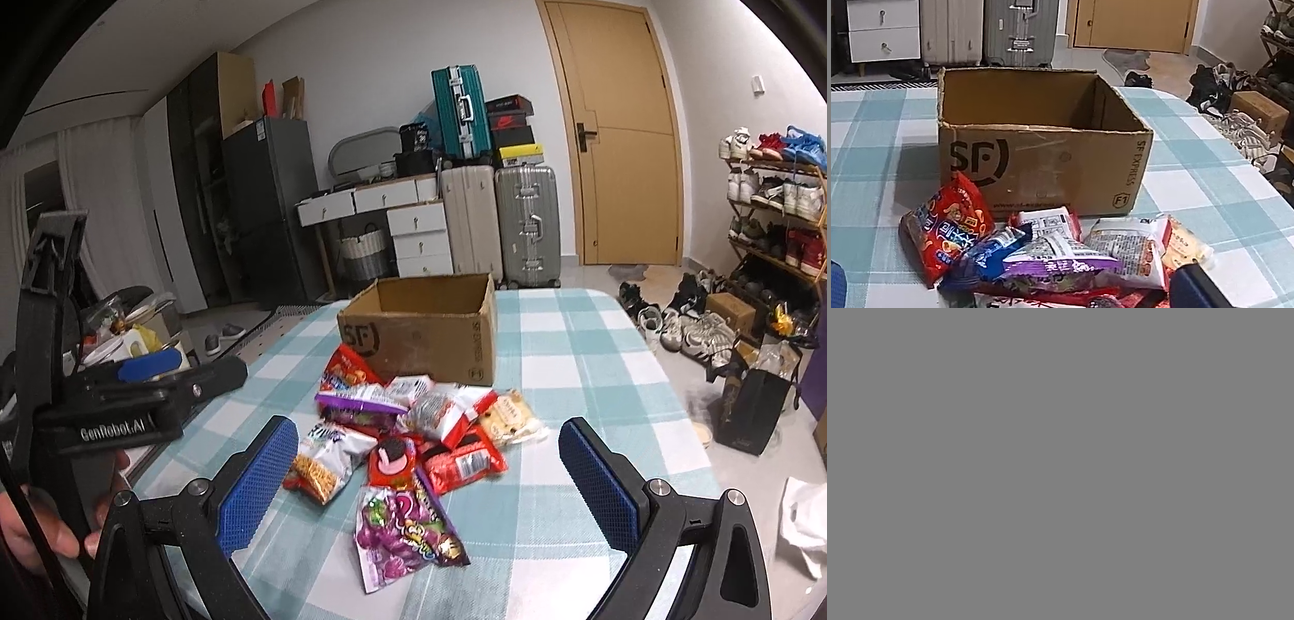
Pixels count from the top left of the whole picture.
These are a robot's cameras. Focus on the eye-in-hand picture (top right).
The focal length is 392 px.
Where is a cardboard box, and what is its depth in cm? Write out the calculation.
Pixel: (1046, 141)
Endpoints: (938, 142), (1152, 142)
Apparent size = 1152 - 938 = 214 px
Real size ≈ 23.4 cm
Depth = focal length * real size / apparent size = 392 * 23.4 / 214 = 42.9 cm
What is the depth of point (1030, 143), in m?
0.403
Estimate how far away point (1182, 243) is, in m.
0.406
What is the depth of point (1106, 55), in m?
2.610
